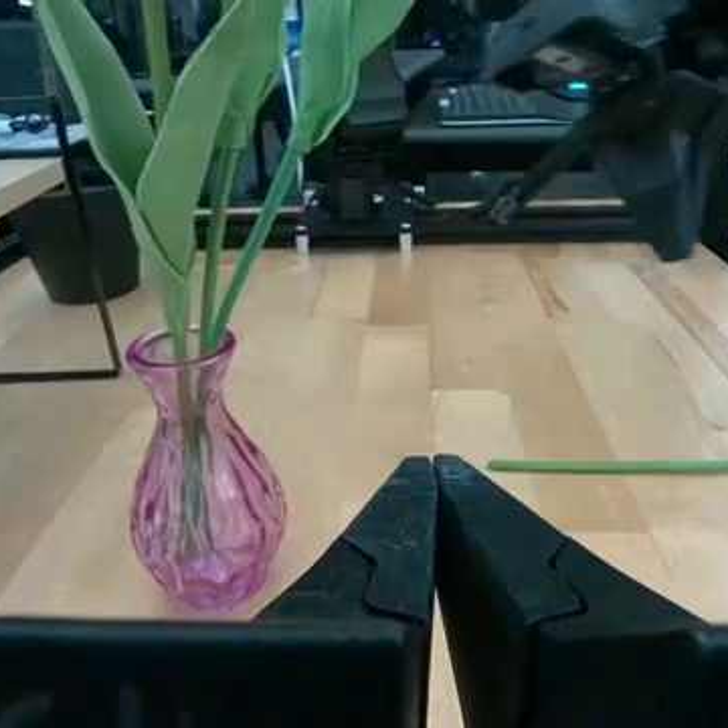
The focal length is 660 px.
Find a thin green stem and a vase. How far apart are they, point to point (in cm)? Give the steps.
Thin green stem: pixel (213, 340), depth ≈ 20.9 cm
Vase: pixel (209, 506), depth ≈ 22.9 cm
Gap in the image plane ≈ 5.7 cm
Depth gap = 22.9 − 20.9 = 2.0 cm
Straight-line distance = √(gap in the image plane² + depth gap²) = √(5.7² + 2.0²) = 6.0 cm
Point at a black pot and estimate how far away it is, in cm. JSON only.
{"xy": [47, 225], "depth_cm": 53.6}
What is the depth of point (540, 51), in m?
0.269
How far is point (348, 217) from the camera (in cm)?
69.1
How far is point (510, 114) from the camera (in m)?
0.954
